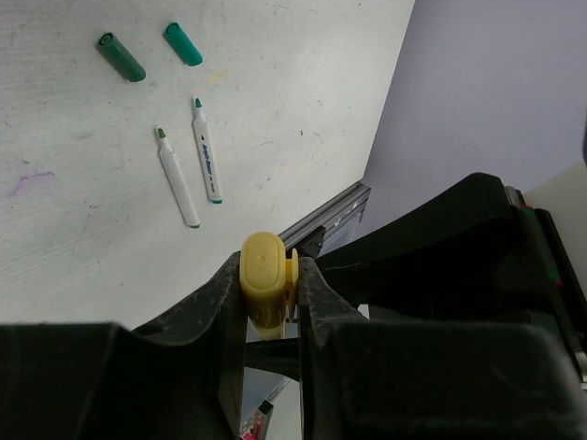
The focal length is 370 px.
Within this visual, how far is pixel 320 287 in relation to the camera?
0.347 ft

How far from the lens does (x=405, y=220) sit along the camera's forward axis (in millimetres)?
149

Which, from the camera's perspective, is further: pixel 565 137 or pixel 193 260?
pixel 565 137

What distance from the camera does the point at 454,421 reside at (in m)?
0.03

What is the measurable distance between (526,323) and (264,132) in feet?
1.07

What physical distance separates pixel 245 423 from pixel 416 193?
65.1 cm

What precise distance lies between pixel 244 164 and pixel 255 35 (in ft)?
0.41

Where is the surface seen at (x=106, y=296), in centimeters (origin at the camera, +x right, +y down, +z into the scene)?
(-15.9, 6.5, 30.6)

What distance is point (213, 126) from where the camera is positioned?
32.6cm

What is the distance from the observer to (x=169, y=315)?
8.5 centimetres

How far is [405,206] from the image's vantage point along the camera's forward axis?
78.1cm

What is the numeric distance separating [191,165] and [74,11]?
0.14 m

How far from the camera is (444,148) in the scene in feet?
2.24

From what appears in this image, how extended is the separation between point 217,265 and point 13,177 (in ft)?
0.82

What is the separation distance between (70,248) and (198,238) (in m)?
0.14

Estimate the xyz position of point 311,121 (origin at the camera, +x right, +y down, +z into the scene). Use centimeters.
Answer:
(2.3, -12.6, 47.3)

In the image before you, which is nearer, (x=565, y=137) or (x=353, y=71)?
(x=353, y=71)

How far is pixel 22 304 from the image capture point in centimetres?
24.6

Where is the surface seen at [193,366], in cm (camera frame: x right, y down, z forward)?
(-1.8, 2.7, 6.6)

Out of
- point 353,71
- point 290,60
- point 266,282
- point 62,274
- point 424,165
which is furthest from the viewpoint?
point 424,165

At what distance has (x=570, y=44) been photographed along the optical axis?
52.5cm

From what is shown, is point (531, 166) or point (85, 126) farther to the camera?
point (531, 166)

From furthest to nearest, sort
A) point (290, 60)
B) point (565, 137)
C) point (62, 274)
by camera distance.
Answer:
1. point (565, 137)
2. point (290, 60)
3. point (62, 274)
